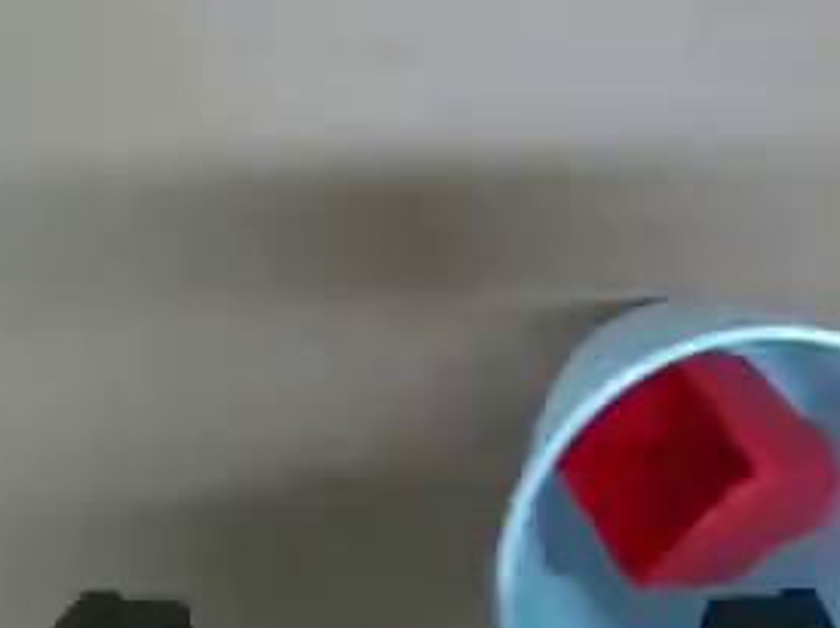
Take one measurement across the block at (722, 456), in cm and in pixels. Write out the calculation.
Real span ≈ 4.3 cm
Opposite edges: (599, 538), (796, 408)
Apparent span = sqrt((796 - 599)^2 + (538 - 408)^2) = 236 px
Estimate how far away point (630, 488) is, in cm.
19.9
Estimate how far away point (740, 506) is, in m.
0.190
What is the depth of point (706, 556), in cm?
20.1
